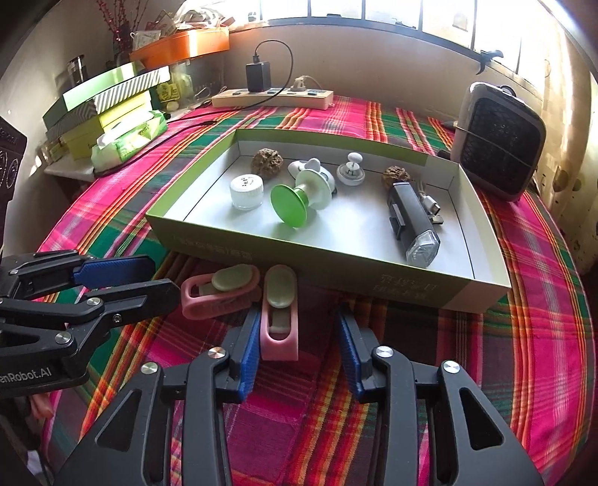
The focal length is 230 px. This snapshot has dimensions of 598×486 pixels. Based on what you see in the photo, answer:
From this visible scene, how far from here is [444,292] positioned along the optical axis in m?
0.11

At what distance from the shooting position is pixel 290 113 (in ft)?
1.12

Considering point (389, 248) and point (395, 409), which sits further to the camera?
point (389, 248)

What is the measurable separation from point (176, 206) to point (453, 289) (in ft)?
0.65

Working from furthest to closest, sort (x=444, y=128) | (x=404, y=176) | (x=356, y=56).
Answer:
(x=356, y=56) > (x=444, y=128) > (x=404, y=176)

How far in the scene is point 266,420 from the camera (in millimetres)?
90

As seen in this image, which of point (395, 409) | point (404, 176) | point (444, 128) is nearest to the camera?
point (395, 409)

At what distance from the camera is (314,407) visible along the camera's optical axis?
95mm

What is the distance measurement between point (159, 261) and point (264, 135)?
15.9cm

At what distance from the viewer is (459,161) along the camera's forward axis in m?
0.21

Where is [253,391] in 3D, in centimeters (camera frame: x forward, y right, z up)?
(10.0, -2.2, -7.2)

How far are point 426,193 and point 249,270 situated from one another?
0.18 m

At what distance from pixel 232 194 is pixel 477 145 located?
0.890 ft

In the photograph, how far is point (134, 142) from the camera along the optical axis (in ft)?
0.88

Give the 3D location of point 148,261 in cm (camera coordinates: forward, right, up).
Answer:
(13.3, -10.1, -0.7)

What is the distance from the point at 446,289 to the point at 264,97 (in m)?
0.44

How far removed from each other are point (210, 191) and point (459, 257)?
223 mm

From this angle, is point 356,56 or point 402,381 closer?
point 402,381

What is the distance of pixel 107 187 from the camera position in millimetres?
232

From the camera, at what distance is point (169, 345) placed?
0.11 meters

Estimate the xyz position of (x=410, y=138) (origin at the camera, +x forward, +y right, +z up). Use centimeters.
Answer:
(29.6, 17.7, 17.6)

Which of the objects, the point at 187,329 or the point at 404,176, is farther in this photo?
the point at 404,176

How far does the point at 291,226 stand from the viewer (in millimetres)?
166
